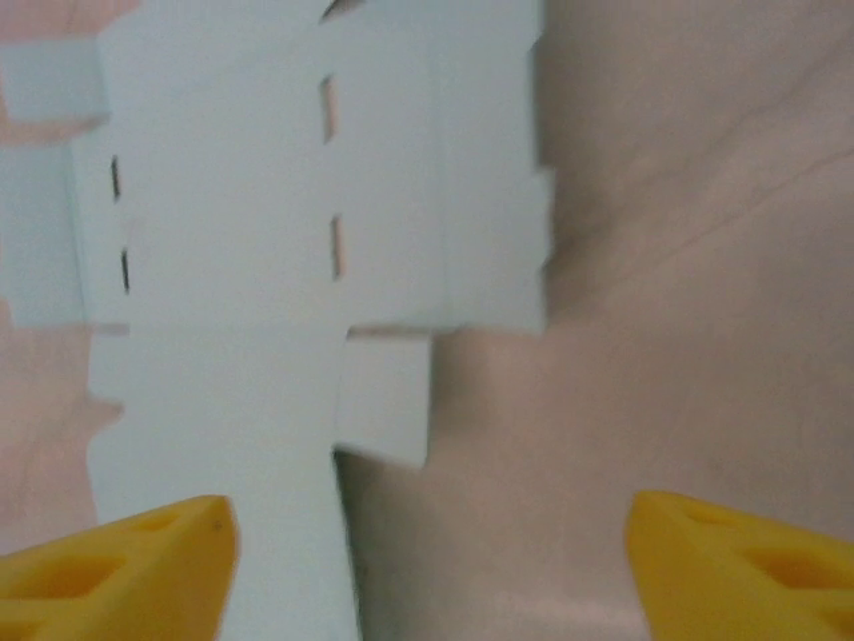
What's the sideways correction so the jaws line up with the sheet at x=254, y=241? Roughly is fine.
Answer: 66 mm to the left.
After a 60 mm push forward along its pointing axis, is the end effector still shy of the sheet at x=254, y=241? Return a boolean.
Answer: True
In the gripper's camera frame: up or down to point at the sheet at x=254, y=241?
Answer: Up.
